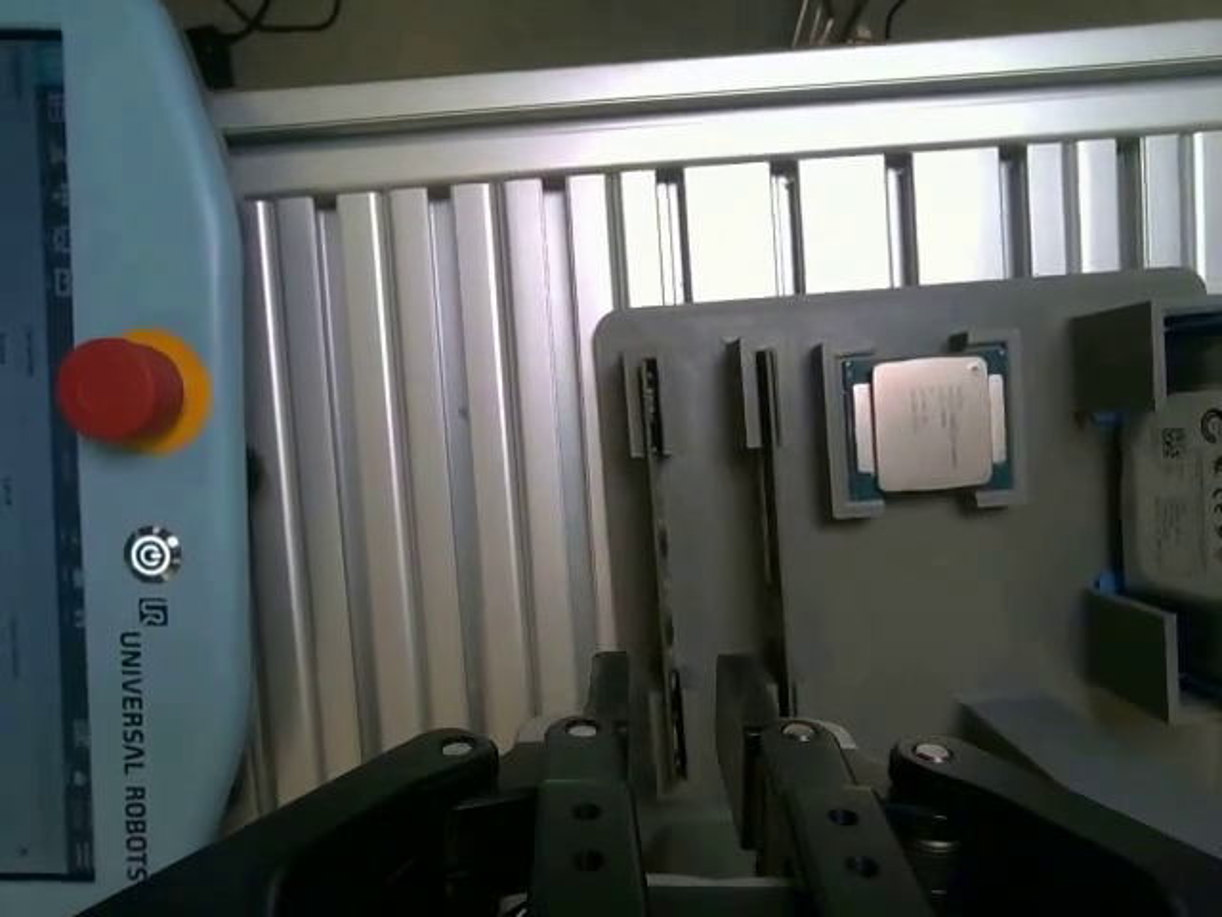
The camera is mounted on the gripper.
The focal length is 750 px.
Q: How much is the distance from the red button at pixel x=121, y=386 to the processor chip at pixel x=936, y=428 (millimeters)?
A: roughly 243 millimeters
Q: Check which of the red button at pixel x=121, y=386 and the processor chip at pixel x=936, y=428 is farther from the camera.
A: The processor chip is further.
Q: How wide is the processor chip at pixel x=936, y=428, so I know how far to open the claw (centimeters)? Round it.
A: I'd put it at 4 centimeters.
